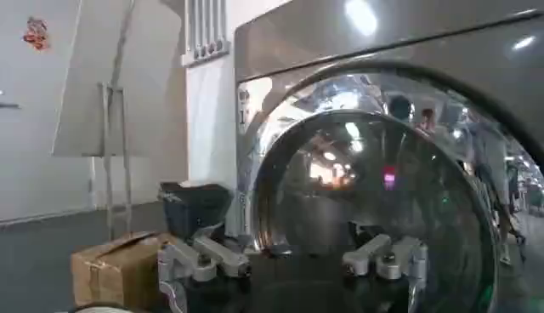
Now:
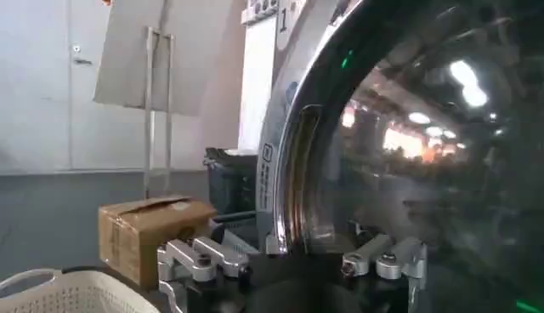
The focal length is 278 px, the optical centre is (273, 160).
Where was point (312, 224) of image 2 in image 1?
[273, 239]
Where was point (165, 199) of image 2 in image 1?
[135, 236]
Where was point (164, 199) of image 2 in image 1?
[134, 237]
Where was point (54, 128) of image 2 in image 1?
out of view
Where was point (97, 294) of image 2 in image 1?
out of view
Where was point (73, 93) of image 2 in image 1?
out of view
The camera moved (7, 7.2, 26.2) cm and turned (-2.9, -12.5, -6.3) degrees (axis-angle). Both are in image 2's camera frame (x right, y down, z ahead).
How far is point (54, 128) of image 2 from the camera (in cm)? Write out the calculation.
Same point in image 1: out of view, so can't triangulate
Estimated depth: about 242.7 cm
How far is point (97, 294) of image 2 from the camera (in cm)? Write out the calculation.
Same point in image 1: out of view, so can't triangulate
Estimated depth: about 69.7 cm
